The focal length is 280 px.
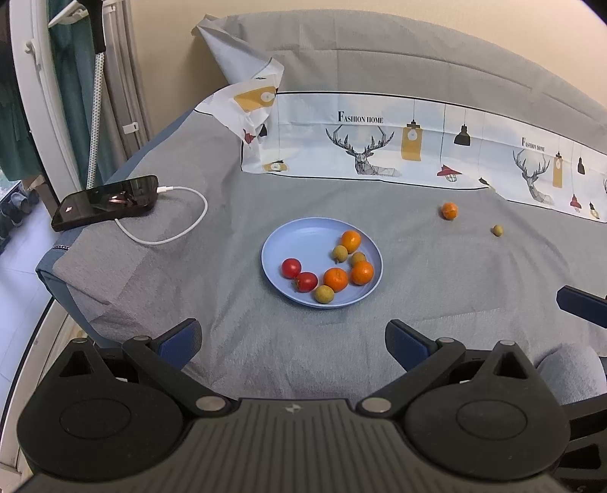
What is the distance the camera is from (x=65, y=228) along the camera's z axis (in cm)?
27.6

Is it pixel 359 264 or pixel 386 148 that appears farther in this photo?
pixel 386 148

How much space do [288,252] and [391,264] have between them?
0.18 m

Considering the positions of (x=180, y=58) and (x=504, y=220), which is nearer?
(x=504, y=220)

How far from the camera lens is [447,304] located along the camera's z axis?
16.08 inches

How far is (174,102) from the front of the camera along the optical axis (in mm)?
873

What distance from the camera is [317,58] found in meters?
0.61

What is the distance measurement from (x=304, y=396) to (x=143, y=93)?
3.668 ft

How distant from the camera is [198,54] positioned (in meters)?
0.75

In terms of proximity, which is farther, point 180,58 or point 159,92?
point 159,92

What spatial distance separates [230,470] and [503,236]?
0.70 meters

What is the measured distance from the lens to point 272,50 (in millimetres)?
602

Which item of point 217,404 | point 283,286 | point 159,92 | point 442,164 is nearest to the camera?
point 217,404

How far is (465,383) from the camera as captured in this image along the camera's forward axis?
0.06 m

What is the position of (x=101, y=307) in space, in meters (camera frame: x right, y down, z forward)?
(-0.198, 0.055, 0.234)

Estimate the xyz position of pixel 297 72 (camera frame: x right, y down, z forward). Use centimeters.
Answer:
(0.4, -47.8, 63.3)

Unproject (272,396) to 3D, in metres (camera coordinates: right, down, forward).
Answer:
(-0.029, 0.178, 0.321)

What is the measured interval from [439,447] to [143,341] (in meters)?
0.10

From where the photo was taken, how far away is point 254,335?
375 mm

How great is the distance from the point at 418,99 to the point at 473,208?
0.33 metres

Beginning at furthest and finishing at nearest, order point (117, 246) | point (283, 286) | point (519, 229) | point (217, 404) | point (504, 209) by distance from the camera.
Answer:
1. point (504, 209)
2. point (519, 229)
3. point (283, 286)
4. point (117, 246)
5. point (217, 404)

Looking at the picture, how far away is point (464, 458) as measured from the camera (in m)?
0.04

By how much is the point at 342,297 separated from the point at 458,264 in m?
0.25
